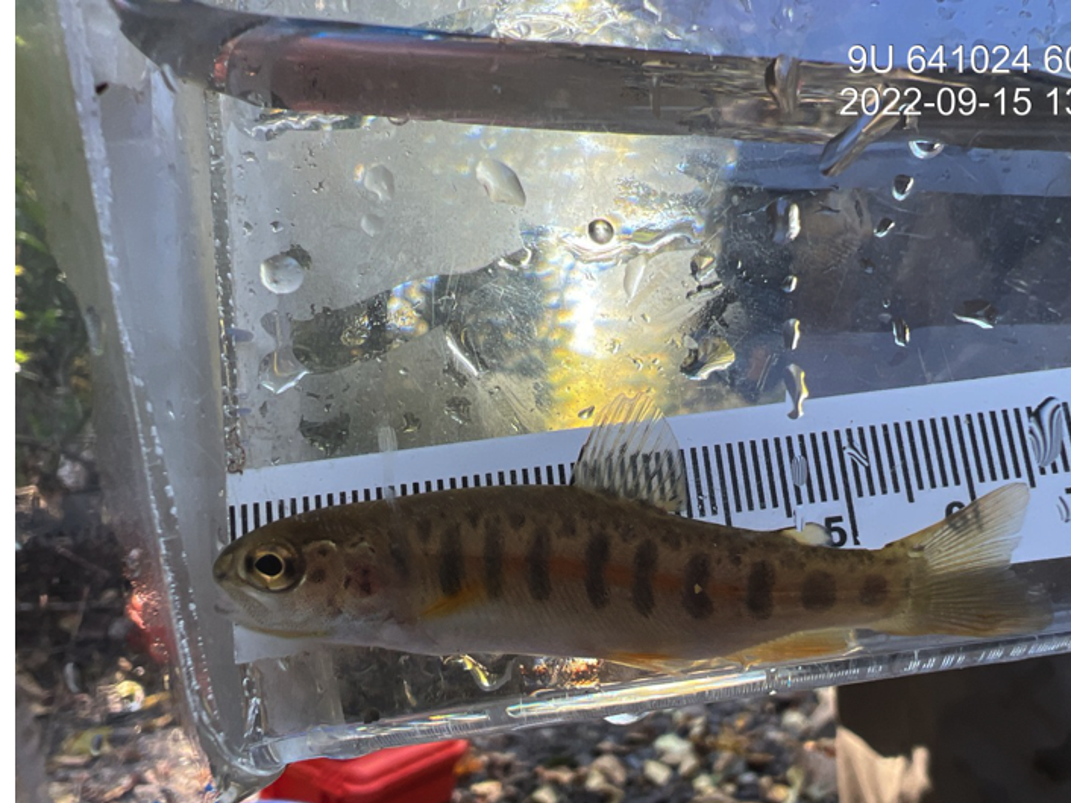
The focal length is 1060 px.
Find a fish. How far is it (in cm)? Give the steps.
Location: (621, 571)
Edge pixels: (214, 565), (1045, 601)
Span in pixels = sqrt((1045 - 214)^2 + (601 - 565)^2) = 832 px
Physical span ≈ 6.2 cm
Depth = focal length * physical span / span in pixels = 1060 * 6.2 / 832 = 7.9 cm
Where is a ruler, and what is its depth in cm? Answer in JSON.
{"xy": [880, 463], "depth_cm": 9.1}
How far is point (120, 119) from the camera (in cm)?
8.6
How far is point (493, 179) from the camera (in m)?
0.09
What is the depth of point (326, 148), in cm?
9.0
